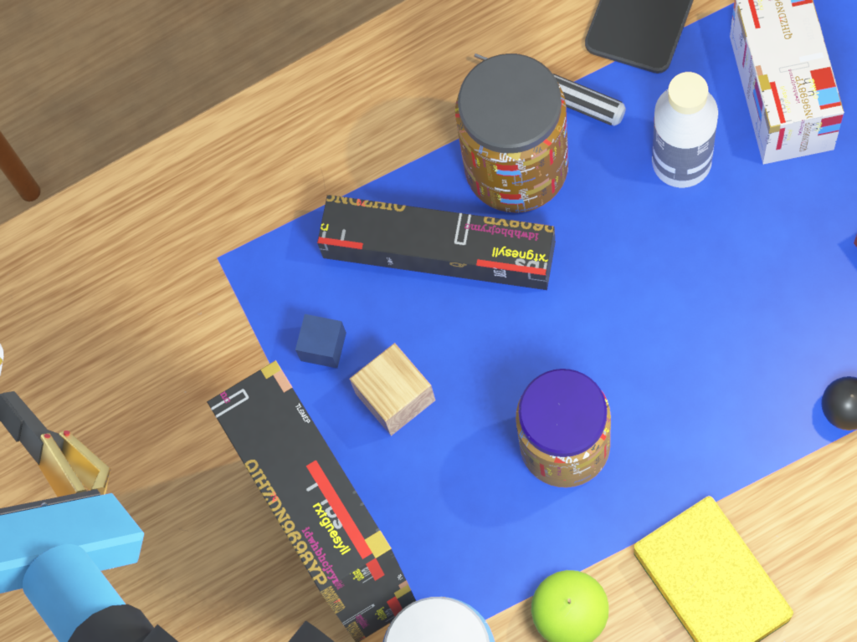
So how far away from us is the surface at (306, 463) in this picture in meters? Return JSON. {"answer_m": 1.44}
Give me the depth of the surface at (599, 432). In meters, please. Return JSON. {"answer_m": 1.55}
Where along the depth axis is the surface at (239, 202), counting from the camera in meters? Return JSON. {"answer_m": 1.75}
